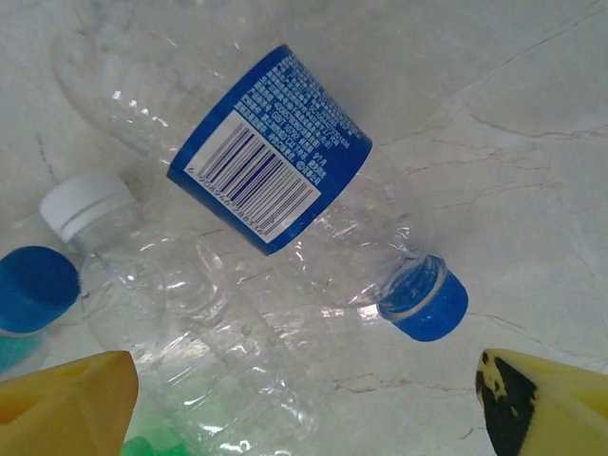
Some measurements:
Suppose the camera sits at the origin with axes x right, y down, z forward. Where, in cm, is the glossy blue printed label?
(-0.7, -2.1, 10.3)
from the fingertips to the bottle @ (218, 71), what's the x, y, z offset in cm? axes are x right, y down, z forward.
(-3.4, -9.8, 5.6)
